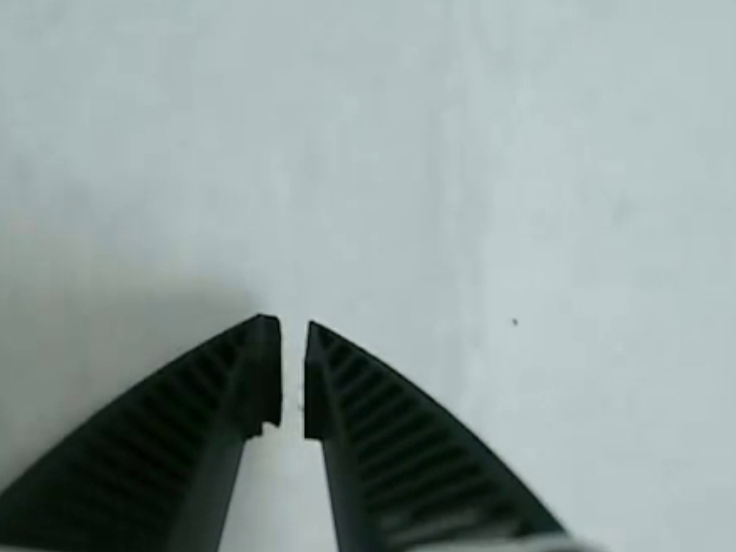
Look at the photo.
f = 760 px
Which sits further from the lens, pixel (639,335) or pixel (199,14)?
Pixel (639,335)
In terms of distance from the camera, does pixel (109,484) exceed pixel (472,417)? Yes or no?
No
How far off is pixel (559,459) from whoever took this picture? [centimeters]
15.3 centimeters
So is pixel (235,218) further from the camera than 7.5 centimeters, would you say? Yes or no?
Yes
